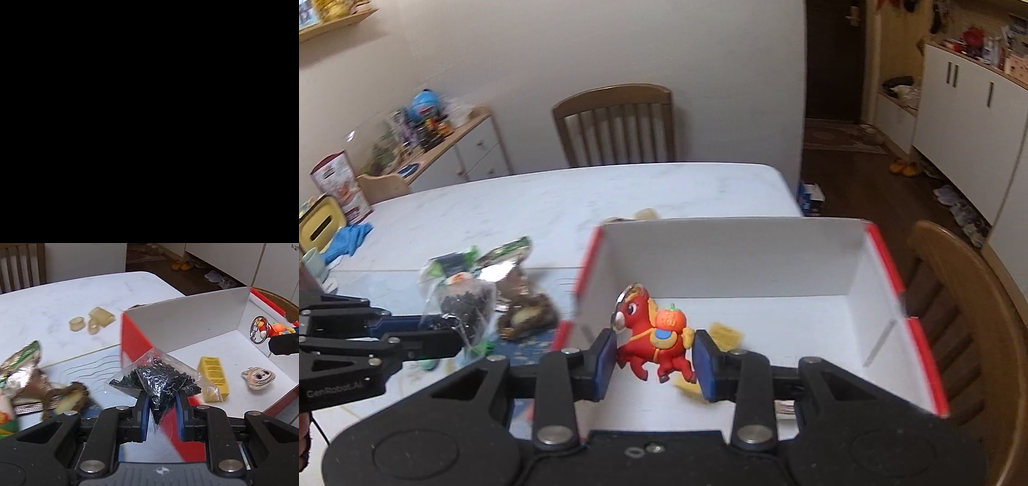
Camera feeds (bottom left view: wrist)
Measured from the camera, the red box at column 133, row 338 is 30 centimetres away.
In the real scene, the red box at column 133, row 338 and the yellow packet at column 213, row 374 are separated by 14 centimetres, point to point.
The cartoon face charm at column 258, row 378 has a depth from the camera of 35 centimetres.
